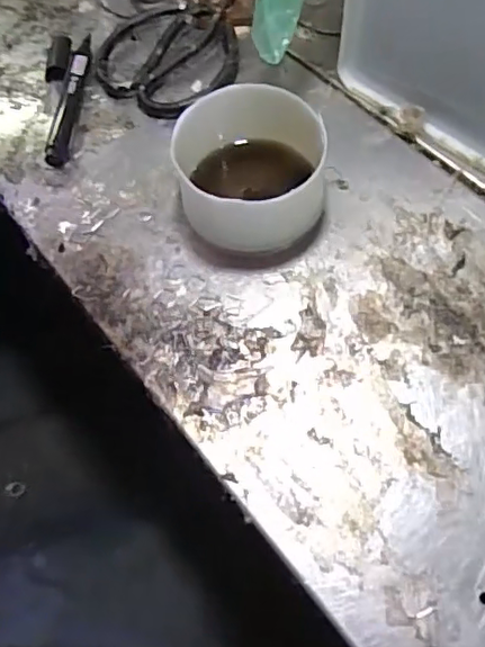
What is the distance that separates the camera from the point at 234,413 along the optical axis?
0.369 m

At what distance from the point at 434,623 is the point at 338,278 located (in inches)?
7.05

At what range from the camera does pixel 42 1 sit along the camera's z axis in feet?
1.752

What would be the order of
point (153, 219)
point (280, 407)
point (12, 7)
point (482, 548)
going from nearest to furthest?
point (482, 548) < point (280, 407) < point (153, 219) < point (12, 7)

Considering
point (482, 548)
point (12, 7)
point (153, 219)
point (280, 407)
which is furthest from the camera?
point (12, 7)

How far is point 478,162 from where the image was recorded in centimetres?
41.7

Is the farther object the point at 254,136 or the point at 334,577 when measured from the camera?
the point at 254,136

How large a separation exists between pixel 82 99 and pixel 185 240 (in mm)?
152

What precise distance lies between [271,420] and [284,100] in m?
0.186

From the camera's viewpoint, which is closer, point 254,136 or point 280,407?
point 280,407

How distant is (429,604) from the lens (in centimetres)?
32.6

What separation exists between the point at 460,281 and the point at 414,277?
27mm

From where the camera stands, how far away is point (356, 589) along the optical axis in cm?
33.2

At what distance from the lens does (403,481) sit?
1.141ft

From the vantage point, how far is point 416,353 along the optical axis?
1.227 feet

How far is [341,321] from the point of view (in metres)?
0.385

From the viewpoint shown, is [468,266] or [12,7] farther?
[12,7]

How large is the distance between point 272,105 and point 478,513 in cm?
24.9

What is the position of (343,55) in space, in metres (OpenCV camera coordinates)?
(0.072, -0.190, 0.444)

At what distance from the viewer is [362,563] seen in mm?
335

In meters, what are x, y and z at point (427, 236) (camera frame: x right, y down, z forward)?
(0.115, -0.055, 0.406)

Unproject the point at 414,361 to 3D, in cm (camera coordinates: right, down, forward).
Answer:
(9.5, 2.0, 37.3)

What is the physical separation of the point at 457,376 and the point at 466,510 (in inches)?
2.66
